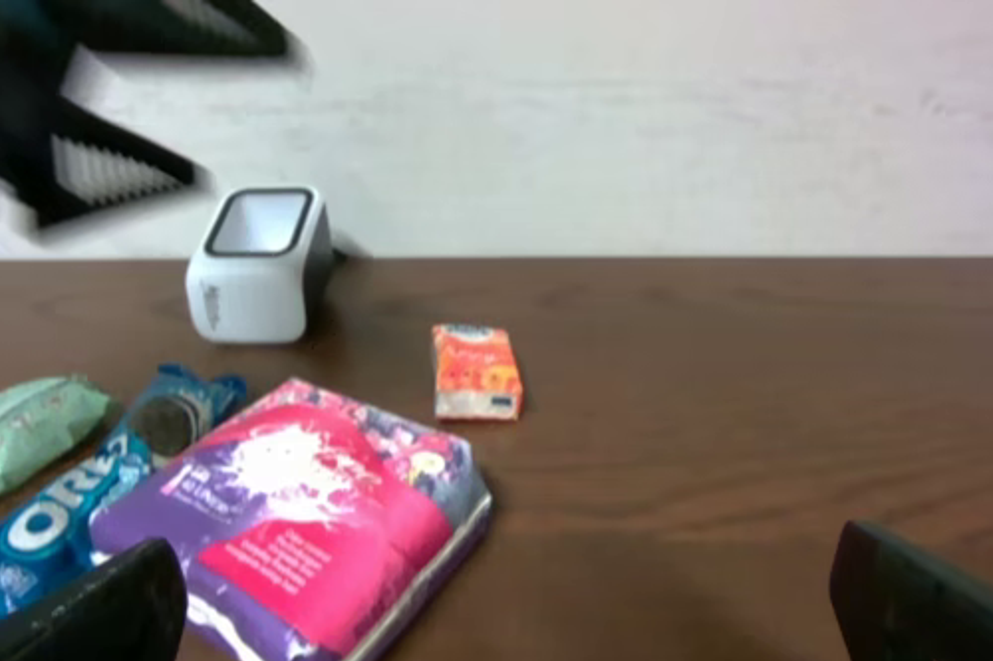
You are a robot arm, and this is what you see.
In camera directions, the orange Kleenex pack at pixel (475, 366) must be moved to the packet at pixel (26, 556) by 0.191m left, 0.080m down and 0.111m back.
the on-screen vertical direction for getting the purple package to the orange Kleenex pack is up
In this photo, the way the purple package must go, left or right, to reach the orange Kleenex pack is right.
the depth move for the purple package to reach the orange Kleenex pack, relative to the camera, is farther
